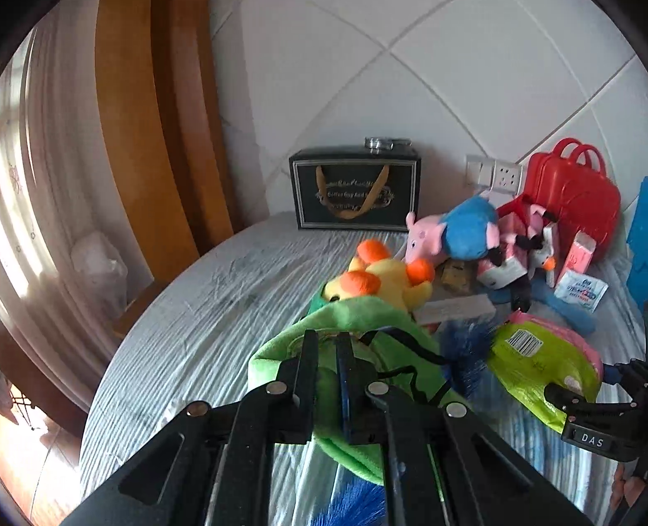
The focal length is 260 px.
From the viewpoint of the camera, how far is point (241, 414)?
0.061 meters

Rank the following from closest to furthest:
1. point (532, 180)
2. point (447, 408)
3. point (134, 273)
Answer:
point (447, 408) → point (532, 180) → point (134, 273)

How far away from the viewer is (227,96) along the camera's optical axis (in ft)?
1.801

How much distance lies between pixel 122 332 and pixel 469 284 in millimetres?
930

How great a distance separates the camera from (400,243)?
525 mm

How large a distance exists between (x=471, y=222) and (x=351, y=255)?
0.242m

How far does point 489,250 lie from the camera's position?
32.1cm

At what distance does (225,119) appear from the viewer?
59.1cm

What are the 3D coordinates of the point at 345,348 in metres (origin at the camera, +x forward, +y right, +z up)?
(0.098, 0.009, -0.034)

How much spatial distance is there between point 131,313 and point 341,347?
2.942ft

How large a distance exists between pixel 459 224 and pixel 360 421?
363 mm

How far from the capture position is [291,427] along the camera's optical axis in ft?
0.210

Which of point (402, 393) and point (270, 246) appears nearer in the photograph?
point (402, 393)

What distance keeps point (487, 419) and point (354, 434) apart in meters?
0.264

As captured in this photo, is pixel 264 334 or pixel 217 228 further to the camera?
pixel 217 228

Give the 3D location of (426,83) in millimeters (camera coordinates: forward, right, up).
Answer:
(446, 235, 418)

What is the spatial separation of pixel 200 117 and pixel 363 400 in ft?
2.169

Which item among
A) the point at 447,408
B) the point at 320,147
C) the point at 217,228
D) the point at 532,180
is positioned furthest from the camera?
the point at 217,228

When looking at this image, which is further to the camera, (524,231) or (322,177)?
(322,177)

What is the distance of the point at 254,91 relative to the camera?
0.535 m

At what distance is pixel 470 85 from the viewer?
41.3 centimetres

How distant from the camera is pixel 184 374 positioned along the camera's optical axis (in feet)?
0.968

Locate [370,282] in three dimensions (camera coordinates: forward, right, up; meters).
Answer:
(0.273, 0.050, -0.021)
